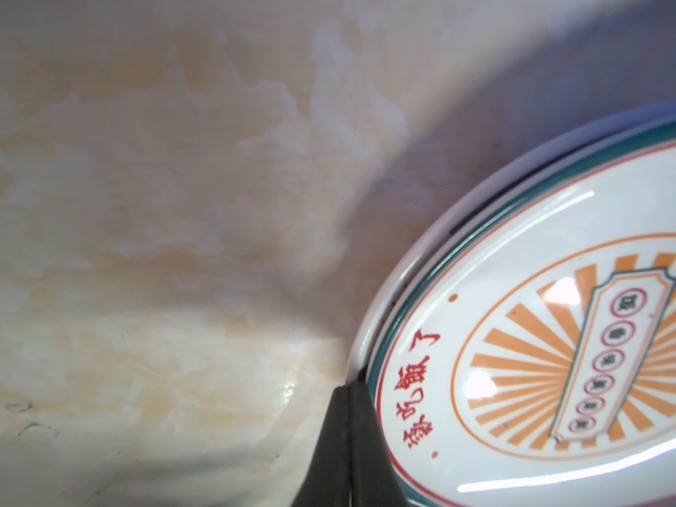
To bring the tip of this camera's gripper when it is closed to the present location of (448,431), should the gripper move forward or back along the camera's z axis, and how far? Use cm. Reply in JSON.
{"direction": "forward", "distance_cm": 2.5}

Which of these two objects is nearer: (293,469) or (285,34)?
(285,34)

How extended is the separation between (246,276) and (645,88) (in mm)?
137

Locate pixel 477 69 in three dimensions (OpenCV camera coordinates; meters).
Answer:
(0.039, -0.048, 0.076)

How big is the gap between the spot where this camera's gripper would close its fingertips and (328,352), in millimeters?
24

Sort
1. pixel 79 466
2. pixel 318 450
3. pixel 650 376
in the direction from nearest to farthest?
pixel 318 450
pixel 650 376
pixel 79 466

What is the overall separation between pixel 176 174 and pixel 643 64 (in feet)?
0.46

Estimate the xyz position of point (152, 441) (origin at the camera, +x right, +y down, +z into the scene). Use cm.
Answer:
(-8.2, 7.8, 13.1)

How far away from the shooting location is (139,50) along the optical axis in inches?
2.71

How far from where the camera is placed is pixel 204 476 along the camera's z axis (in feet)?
0.48

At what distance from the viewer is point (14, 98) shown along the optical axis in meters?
0.07

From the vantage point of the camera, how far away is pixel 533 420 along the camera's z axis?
4.78 inches

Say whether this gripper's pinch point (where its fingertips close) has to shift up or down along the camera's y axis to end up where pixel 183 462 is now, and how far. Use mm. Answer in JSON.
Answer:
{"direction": "down", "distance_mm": 44}

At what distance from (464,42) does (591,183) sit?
1.90 inches

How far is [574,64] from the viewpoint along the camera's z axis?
0.252 ft

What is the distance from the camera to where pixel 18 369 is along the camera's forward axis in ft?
0.35

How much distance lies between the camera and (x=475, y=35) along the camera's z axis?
7.2cm

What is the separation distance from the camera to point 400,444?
11.8 cm

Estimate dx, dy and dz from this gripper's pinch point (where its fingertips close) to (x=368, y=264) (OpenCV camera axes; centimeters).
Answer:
(0.9, -4.4, 0.5)

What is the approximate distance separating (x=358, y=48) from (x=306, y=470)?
176 millimetres

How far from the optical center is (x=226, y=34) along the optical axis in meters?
0.07

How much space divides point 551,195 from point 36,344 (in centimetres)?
17.1

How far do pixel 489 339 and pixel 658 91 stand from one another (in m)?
0.09

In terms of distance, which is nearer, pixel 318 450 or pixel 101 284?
pixel 318 450

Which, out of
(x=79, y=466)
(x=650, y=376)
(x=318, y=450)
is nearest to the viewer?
(x=318, y=450)

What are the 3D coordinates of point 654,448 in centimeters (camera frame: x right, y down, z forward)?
(14.7, 8.5, 13.0)
